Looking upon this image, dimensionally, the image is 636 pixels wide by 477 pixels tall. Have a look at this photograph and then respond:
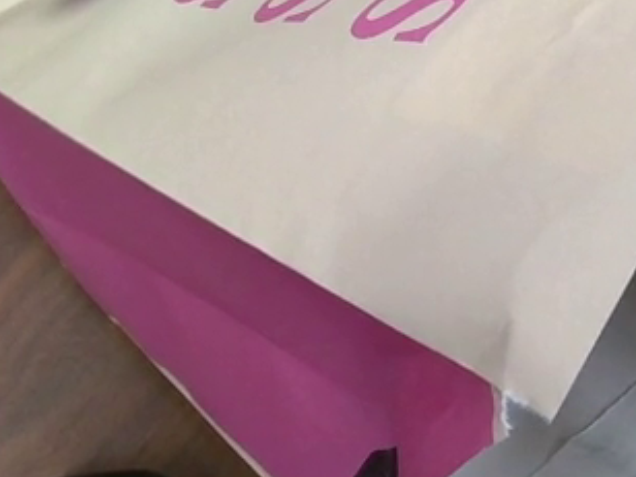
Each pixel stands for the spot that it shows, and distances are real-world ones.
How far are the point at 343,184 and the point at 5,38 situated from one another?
164 mm

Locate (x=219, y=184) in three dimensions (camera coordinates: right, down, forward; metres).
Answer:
(-0.017, -0.009, 0.152)

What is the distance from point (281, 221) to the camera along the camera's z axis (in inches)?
5.40

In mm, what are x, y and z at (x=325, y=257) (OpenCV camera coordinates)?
(1, 3, 127)

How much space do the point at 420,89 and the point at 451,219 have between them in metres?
0.032

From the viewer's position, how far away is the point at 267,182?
14.5cm

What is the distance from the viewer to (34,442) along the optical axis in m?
0.335

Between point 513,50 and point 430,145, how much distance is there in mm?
23

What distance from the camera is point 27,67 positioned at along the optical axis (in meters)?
0.235

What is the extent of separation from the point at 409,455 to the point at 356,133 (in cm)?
5.6

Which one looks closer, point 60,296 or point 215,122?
point 215,122

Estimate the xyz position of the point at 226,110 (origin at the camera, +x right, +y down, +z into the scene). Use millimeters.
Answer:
(-17, -25, 167)

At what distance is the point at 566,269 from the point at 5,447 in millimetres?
289

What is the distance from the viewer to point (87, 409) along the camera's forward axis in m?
0.341

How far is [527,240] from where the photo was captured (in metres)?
0.109

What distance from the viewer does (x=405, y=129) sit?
0.136 metres

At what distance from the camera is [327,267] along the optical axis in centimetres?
12.6

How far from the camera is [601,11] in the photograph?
0.130m

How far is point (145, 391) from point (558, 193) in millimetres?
266
